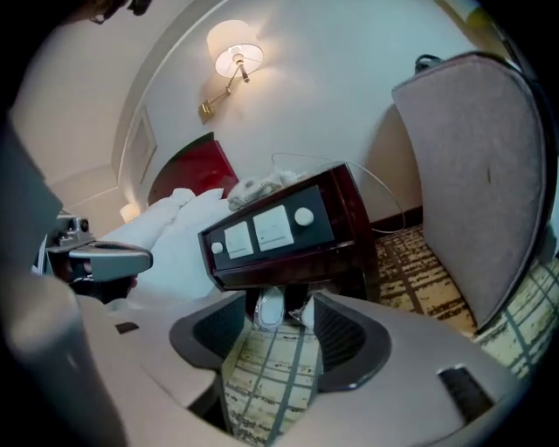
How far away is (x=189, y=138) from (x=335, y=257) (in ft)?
3.85

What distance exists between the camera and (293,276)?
11.97 inches

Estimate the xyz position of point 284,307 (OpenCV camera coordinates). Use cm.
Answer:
(1.7, 29.6, 44.1)

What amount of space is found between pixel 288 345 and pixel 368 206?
768 millimetres

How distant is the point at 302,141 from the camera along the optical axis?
60.4 centimetres

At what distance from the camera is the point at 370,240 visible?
20.8 cm

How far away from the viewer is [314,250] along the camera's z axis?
26.3cm

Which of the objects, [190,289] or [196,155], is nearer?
[190,289]

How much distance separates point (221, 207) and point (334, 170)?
591 mm

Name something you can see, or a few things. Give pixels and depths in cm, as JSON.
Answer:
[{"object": "nightstand", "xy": [341, 218], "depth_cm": 23.4}]

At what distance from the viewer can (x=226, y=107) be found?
0.61 meters

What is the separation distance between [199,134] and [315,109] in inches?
30.13

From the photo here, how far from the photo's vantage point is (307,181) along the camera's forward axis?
0.26 metres

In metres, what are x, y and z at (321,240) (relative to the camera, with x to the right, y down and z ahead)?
(0.083, 0.027, 0.254)

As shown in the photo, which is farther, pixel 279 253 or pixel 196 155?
pixel 196 155

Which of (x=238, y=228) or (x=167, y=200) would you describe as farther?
(x=167, y=200)

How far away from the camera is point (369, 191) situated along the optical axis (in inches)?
24.08

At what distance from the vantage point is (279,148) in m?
0.65
